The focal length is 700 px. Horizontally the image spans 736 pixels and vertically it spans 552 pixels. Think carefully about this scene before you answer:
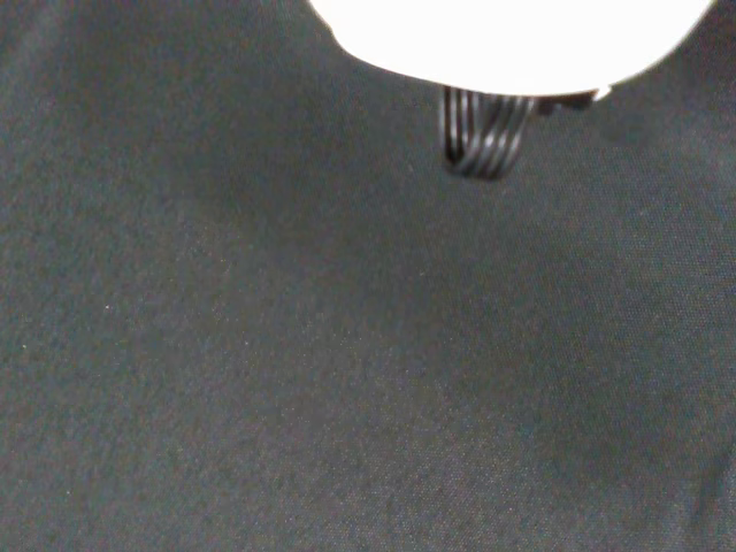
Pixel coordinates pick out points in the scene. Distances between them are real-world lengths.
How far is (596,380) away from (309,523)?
0.299 ft

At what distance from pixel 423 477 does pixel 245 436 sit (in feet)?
0.175

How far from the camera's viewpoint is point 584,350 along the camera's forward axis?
196 millimetres

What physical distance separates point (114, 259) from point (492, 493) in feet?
0.430

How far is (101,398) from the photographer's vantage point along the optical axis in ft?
0.700

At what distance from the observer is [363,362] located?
0.668 ft

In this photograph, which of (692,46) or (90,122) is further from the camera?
(90,122)

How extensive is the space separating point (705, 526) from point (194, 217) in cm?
16.7

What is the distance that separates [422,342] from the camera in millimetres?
202

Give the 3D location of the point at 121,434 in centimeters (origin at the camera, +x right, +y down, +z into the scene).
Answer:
(-7.5, 4.7, 21.2)

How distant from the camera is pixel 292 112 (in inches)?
8.21

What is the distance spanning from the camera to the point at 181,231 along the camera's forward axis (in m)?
0.212

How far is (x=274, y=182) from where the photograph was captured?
0.209m

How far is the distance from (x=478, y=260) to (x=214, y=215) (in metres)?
0.080

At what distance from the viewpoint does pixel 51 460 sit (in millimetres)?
214

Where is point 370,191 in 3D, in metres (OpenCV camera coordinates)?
(0.000, -0.025, 0.205)

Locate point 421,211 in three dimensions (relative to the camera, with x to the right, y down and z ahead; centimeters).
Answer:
(1.5, -1.9, 20.3)

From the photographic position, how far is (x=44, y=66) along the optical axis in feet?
0.719

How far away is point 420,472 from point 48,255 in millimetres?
130

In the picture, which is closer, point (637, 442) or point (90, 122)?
point (637, 442)

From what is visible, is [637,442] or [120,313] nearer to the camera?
[637,442]
